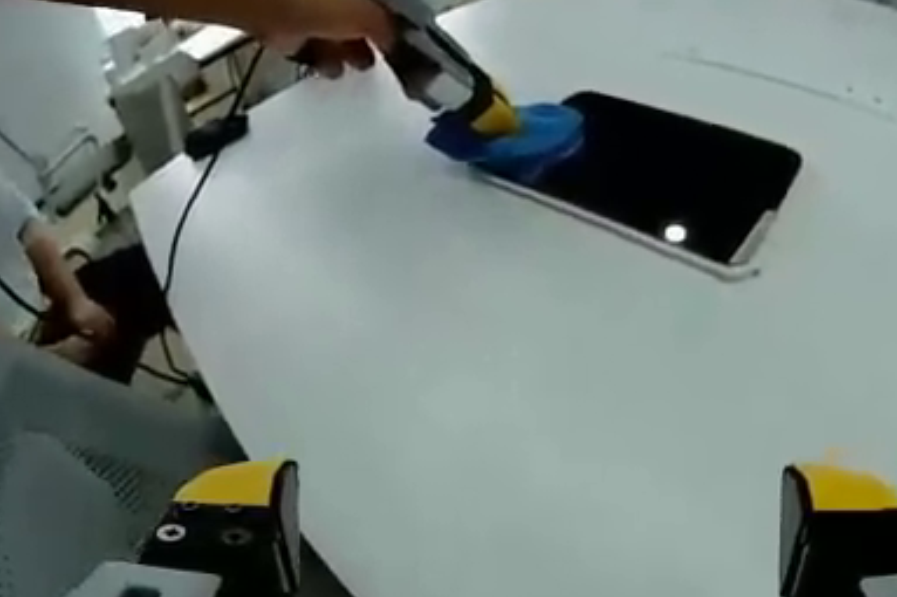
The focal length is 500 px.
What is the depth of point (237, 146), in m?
0.55
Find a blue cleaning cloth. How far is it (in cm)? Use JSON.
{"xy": [546, 136], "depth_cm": 38.5}
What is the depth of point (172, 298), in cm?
34.3
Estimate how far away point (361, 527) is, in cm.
19.2
